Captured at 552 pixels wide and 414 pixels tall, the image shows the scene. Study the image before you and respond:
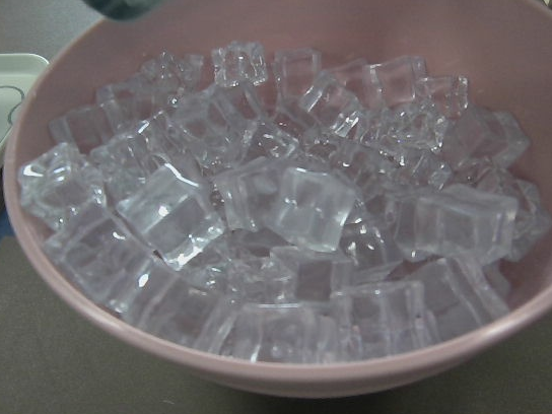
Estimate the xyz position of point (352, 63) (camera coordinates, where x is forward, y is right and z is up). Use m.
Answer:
(0.237, 0.039, 0.073)

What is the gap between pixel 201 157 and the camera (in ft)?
0.629

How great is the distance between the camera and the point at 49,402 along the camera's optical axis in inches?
7.78

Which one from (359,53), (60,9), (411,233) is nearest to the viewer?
(411,233)

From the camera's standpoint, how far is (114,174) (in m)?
0.164

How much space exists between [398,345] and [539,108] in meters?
0.122

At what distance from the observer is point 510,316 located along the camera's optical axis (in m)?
0.105

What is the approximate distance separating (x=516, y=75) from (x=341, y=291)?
0.421ft

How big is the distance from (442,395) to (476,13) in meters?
0.160

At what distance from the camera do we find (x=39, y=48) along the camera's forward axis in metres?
0.374

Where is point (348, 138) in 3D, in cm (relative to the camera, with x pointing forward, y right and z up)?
(21.6, 3.3, 3.2)

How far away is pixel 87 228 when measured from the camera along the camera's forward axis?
0.452 feet

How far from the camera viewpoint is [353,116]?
22.2cm

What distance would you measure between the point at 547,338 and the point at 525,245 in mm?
63

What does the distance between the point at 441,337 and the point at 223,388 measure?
0.338 feet

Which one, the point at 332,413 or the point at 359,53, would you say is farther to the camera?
the point at 359,53

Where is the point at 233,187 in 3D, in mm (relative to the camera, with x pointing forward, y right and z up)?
(168, -15, 7)

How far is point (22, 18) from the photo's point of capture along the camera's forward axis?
0.407m

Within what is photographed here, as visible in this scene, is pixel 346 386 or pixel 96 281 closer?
pixel 346 386

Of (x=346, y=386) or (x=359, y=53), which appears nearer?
(x=346, y=386)

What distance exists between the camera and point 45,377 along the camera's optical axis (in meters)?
0.204

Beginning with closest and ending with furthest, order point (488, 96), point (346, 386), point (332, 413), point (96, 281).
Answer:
1. point (346, 386)
2. point (96, 281)
3. point (332, 413)
4. point (488, 96)

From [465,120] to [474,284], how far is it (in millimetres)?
91
